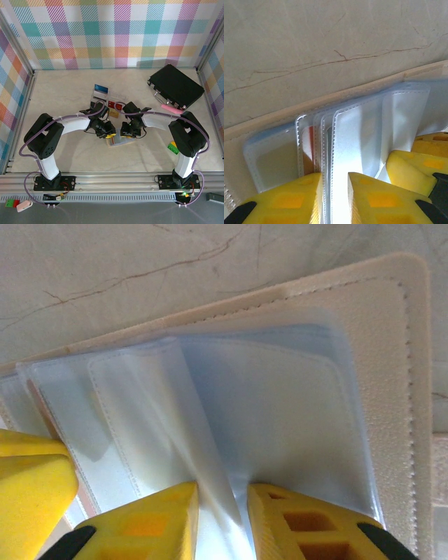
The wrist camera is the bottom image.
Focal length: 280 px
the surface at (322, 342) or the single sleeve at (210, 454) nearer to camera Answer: The surface at (322, 342)
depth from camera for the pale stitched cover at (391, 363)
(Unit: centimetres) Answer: About 6.0cm
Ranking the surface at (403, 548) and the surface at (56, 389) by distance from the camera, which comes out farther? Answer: The surface at (56, 389)
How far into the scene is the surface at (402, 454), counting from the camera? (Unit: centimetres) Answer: About 6.8cm
